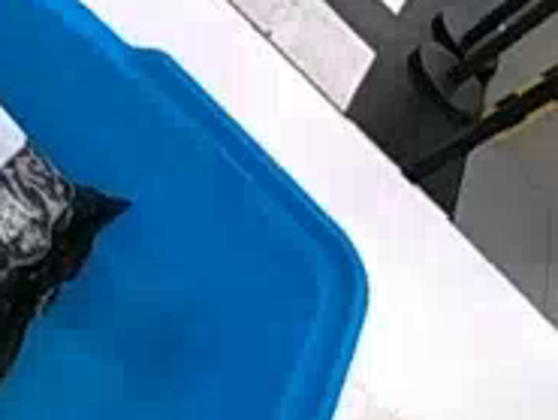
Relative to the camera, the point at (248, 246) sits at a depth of 10 in.
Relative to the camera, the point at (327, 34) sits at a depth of 80 in.
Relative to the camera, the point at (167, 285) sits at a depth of 10 in.
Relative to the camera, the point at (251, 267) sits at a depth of 10 in.
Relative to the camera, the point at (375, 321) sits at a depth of 14 in.
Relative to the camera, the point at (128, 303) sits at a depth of 10 in.
